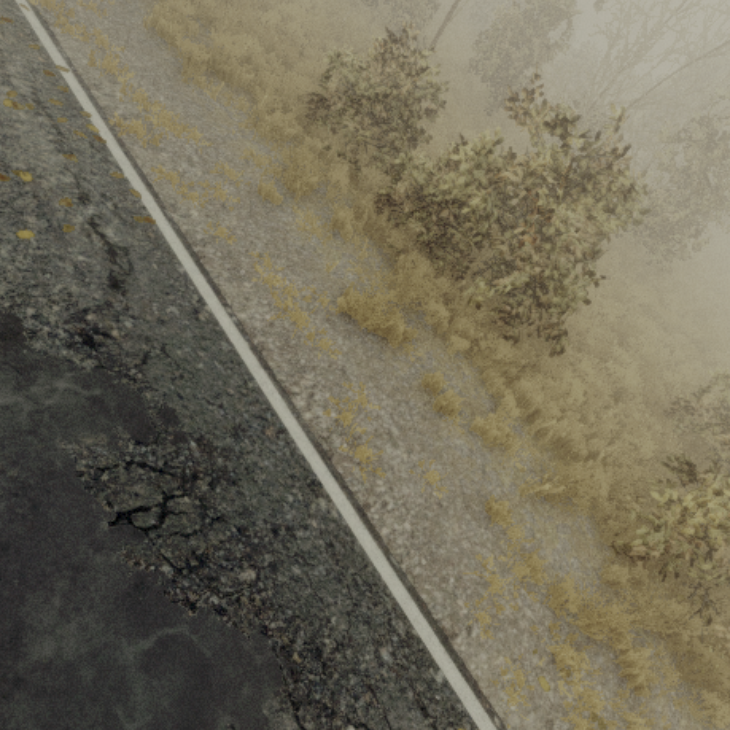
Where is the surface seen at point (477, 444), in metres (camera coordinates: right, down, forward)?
(1.54, 1.08, 6.82)

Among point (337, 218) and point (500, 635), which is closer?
point (500, 635)

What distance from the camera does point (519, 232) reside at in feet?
25.6

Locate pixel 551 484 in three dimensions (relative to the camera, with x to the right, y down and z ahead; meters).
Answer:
(2.50, 1.60, 6.71)

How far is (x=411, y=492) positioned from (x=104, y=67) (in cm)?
765

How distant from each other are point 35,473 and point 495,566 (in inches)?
181

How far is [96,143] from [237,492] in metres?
4.90

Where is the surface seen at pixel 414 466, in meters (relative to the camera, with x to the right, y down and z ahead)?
(0.60, 1.22, 6.04)

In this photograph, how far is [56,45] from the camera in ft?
24.4

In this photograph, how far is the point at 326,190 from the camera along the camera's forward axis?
9.00m

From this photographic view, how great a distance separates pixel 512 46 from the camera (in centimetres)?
1495

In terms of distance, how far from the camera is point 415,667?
173 inches

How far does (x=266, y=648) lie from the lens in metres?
3.89

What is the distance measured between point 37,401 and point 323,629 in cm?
298

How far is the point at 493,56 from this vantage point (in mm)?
15014

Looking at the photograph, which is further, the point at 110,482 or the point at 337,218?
the point at 337,218

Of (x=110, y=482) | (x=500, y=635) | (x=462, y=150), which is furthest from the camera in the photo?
(x=462, y=150)

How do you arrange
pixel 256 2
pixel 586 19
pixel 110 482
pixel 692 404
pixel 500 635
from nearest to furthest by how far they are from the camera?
pixel 110 482
pixel 500 635
pixel 692 404
pixel 256 2
pixel 586 19

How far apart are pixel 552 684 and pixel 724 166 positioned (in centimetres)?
1373

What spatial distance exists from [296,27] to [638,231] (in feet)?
33.7

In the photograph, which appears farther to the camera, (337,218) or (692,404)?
(692,404)

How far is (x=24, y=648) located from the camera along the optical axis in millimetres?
3223

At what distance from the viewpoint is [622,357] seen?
10185 mm
